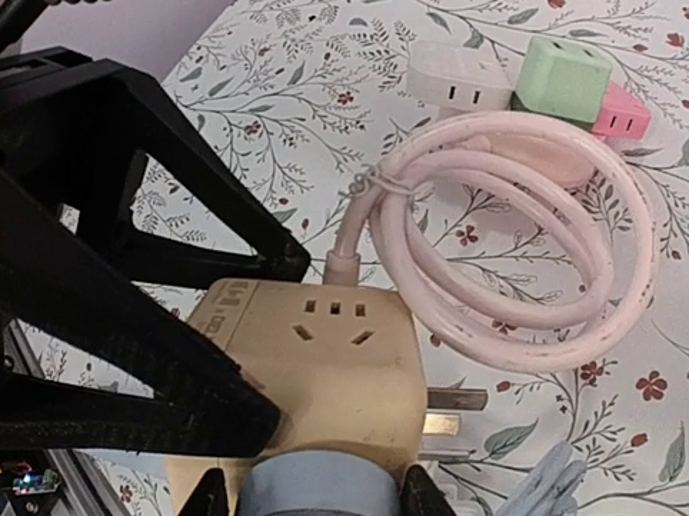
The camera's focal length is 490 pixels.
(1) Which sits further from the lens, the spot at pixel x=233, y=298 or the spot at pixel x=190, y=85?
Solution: spot at pixel x=190, y=85
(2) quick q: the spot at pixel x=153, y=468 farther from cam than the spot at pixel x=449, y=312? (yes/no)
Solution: Yes.
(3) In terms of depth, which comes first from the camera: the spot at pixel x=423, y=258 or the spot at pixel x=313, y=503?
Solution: spot at pixel x=313, y=503
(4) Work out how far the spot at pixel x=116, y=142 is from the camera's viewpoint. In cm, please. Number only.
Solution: 12.5
